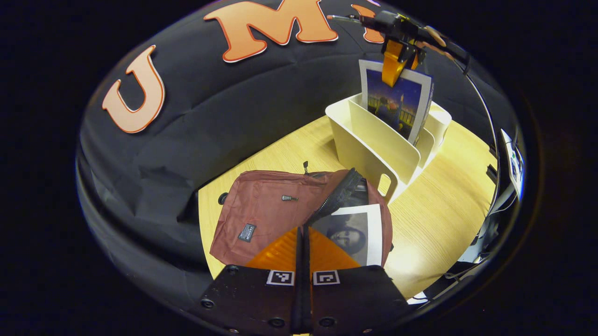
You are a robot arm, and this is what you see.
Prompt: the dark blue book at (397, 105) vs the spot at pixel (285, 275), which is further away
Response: the dark blue book at (397, 105)

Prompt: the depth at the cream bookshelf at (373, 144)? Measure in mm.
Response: 371 millimeters

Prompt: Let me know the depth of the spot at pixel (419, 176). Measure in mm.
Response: 328 millimeters

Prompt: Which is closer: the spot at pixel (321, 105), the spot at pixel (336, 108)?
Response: the spot at pixel (336, 108)

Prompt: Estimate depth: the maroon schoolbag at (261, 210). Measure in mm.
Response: 357 millimeters

